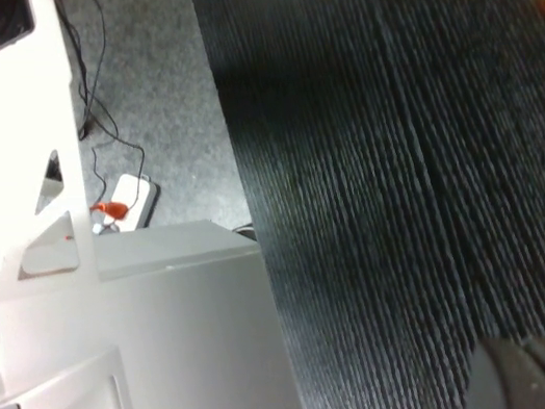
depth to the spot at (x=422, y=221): 416 mm.
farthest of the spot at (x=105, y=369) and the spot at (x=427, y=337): The spot at (x=105, y=369).
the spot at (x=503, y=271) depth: 395 mm.
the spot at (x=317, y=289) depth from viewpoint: 437 mm.
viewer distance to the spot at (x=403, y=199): 423 mm.
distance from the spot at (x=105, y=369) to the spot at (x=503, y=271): 386 mm.
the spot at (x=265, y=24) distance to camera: 480 mm.
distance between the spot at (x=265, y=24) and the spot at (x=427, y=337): 257 mm.
